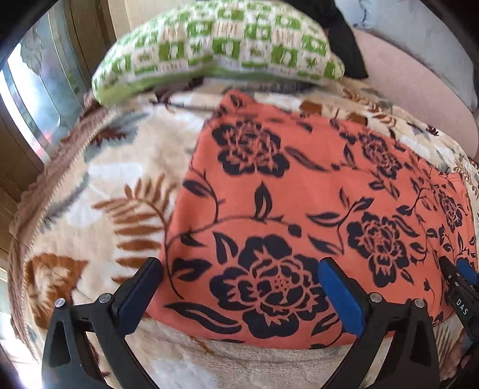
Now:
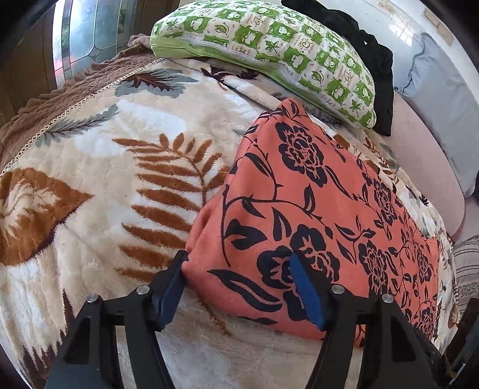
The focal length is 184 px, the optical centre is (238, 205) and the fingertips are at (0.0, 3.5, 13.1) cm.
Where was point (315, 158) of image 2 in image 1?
[269, 146]
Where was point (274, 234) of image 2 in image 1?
[218, 258]
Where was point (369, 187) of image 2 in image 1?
[354, 146]
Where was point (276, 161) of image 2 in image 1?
[216, 175]
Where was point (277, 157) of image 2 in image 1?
[217, 169]
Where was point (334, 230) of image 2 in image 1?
[304, 224]
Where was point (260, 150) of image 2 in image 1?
[196, 171]
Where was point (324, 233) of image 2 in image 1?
[287, 234]
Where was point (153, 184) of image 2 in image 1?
[126, 236]
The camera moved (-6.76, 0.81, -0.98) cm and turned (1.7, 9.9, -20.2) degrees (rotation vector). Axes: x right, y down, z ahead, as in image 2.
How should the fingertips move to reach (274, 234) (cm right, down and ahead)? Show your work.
In image 1: (218, 258)
Lens distortion: small
Corrected for the turn = (218, 258) rotated by (-1.7, -9.9, 20.2) degrees = (166, 250)
Shift in x = 166 - 274 = -108 px
Pixels from centre = 166 - 238 = -72 px
Depth = (focal length * move right - pixels from centre * move ahead) / shift = (184 * (-6.76) - (-72) * (-0.98)) / (-108) = (-1243.84 - 70.56) / (-108) = -1314.4 / (-108) = 12.2 cm
Right of the camera = (x - centre x) * depth / focal length = (274 - 238) * 12.2 / 184 = 2.4 cm
Down from the camera = (y - centre y) * depth / focal length = (234 - 205) * 12.2 / 184 = 1.9 cm
From the fingertips = (right, down, depth) - fingertips = (2.4, 1.9, 12.2) - (0.0, 3.5, 13.1) = (2.4, -1.6, -0.9) cm
Between the fingers? maybe
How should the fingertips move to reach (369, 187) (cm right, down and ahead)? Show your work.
In image 1: (354, 146)
Lens distortion: too large to triangulate
Depth ~ 21.5 cm
Right of the camera ~ 18.8 cm
Down from the camera ~ -2.6 cm
From the fingertips = (right, down, depth) - fingertips = (18.8, -2.6, 21.5) - (0.0, 3.5, 13.1) = (18.8, -6.1, 8.4) cm
Between the fingers? no
